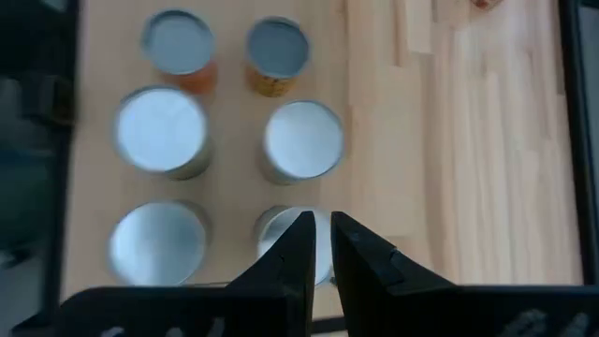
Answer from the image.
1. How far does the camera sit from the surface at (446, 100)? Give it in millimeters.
Depth: 454 mm.
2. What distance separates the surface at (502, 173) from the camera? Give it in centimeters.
It's 46 cm away.
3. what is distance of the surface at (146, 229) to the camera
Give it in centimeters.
Depth: 22 cm.
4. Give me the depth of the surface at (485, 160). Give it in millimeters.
About 459 mm from the camera.
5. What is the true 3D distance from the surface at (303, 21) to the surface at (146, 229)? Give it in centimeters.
approx 34 cm
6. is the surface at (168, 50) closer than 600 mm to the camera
Yes.
